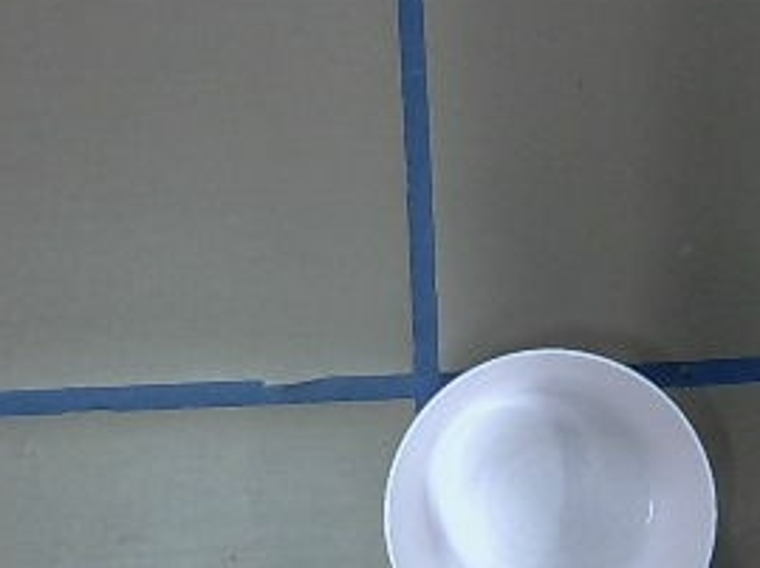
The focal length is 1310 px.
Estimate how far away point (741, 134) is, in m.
0.513
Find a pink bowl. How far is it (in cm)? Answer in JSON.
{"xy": [549, 510], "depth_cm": 51.4}
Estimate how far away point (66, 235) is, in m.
0.512
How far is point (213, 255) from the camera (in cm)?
51.3
